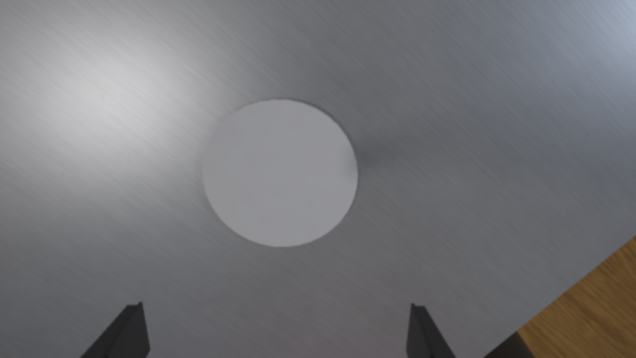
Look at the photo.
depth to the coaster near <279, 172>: 23 centimeters
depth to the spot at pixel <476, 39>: 21 centimeters
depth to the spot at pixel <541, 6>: 20 centimeters
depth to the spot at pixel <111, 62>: 21 centimeters
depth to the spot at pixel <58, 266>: 25 centimeters
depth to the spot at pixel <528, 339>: 114 centimeters
